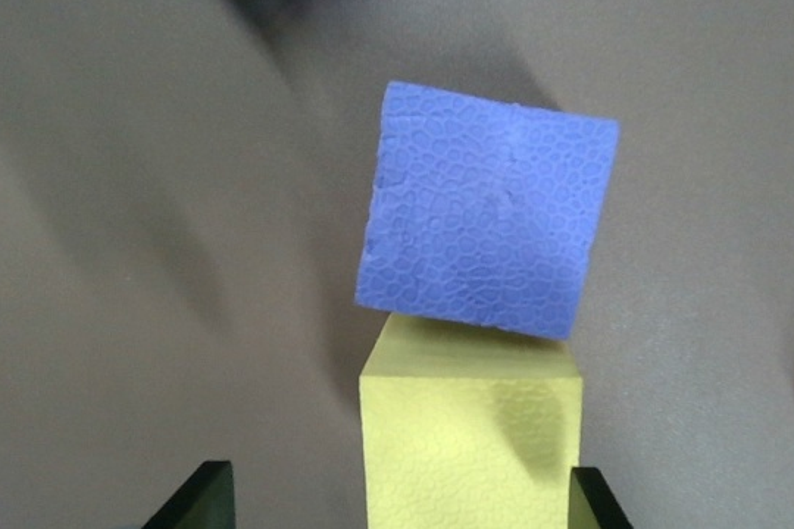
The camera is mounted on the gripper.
how to center the jaws on the purple-blue matte foam cube? left or right, up or down, how much
(in metres)
Answer: 0.023 metres right / 0.087 metres up.
in the cam frame, jaws up or down toward the yellow block
Answer: Up.
Let me know the depth of the purple-blue matte foam cube. (in metres)
Answer: 0.143 metres.
State the lateral offset of the yellow block with respect to the gripper tips. (in metres)
Answer: 0.019 metres right.
